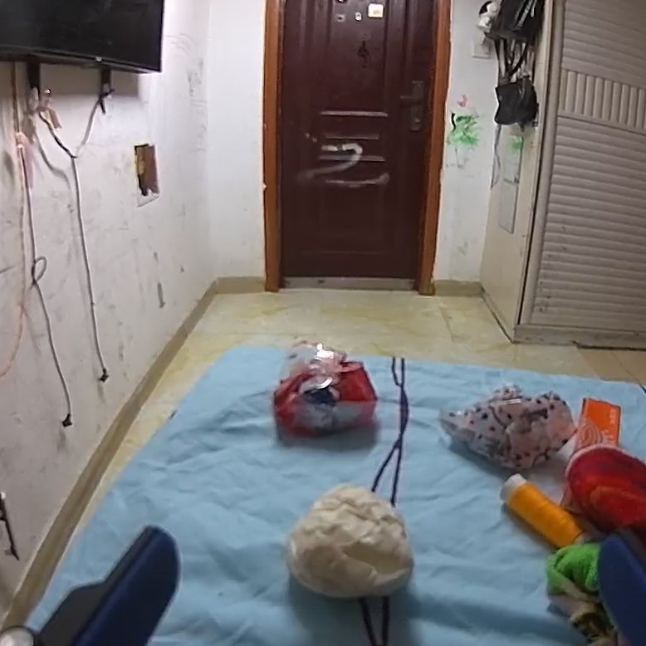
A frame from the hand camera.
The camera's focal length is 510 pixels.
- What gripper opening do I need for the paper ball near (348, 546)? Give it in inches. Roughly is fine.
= 2
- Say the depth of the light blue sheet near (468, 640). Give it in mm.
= 190
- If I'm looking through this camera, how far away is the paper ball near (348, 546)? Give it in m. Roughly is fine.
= 0.19
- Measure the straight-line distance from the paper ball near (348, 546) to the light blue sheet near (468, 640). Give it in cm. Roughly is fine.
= 6
